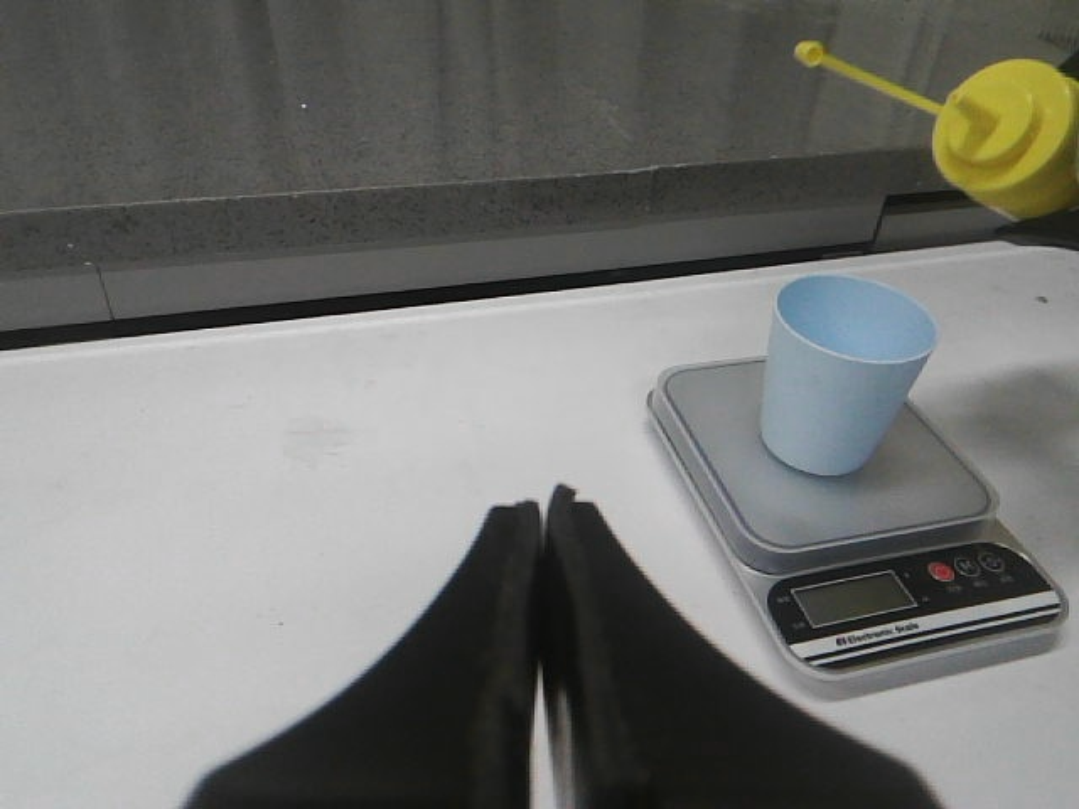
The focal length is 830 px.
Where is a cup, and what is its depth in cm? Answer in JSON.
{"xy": [852, 341], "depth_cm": 42.8}
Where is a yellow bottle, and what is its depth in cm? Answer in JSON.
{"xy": [1005, 130], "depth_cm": 35.4}
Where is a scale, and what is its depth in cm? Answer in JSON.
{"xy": [882, 568], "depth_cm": 39.9}
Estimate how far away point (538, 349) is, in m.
0.558
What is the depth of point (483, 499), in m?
0.447
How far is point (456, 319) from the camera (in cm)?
58.1
